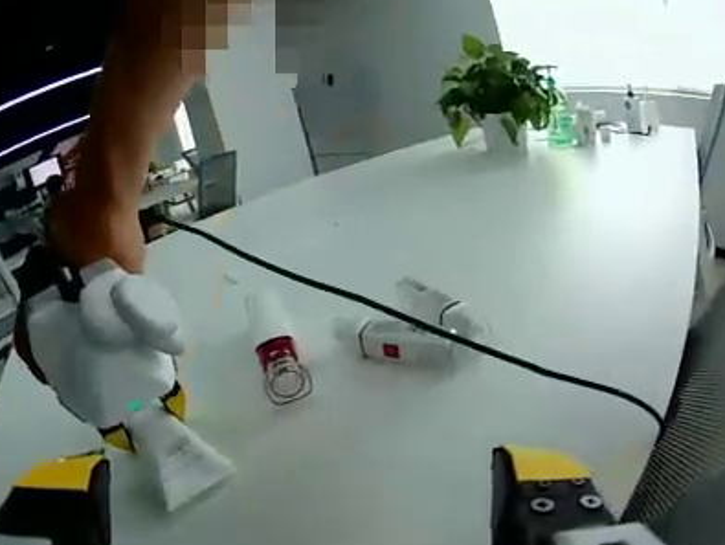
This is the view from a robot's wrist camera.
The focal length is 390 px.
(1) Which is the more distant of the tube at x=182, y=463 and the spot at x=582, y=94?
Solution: the spot at x=582, y=94
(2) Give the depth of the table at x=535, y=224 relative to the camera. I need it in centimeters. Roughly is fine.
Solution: approx. 55cm
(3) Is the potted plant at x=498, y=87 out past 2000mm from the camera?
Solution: nope
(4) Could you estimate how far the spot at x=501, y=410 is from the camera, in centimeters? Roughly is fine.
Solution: approx. 26cm
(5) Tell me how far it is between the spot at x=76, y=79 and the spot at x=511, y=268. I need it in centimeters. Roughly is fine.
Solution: approx. 525cm
